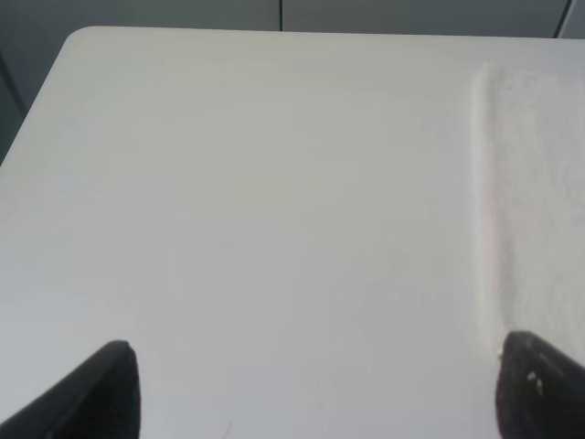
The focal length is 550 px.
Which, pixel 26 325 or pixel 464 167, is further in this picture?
pixel 464 167

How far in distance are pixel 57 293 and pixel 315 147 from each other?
259mm

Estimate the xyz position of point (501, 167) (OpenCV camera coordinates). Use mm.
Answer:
(188, -44, 502)

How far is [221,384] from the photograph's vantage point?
0.376 meters

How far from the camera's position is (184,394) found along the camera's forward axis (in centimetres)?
37.1

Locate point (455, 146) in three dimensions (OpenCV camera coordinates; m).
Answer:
(0.157, -0.067, 0.534)

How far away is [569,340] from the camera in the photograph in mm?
404

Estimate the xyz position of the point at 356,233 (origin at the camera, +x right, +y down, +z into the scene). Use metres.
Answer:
(0.054, 0.014, 0.464)

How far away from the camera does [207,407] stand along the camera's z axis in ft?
1.198

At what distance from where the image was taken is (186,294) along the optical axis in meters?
0.422

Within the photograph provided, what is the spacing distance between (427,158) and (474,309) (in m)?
0.163

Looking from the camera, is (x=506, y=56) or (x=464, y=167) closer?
(x=464, y=167)

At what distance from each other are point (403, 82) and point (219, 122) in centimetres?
20.3

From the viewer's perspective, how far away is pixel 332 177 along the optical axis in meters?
0.506

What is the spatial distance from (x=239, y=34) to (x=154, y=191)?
263 millimetres

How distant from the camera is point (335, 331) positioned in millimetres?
404

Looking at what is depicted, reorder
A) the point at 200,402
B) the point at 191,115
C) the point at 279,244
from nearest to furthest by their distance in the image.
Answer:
the point at 200,402, the point at 279,244, the point at 191,115

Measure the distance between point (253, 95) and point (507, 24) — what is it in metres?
0.399

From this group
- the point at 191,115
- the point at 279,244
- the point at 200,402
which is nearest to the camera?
the point at 200,402

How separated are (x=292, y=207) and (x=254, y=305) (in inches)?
4.06

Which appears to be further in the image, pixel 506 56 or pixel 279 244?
pixel 506 56

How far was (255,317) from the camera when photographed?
41.0 cm

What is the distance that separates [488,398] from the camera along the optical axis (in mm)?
374
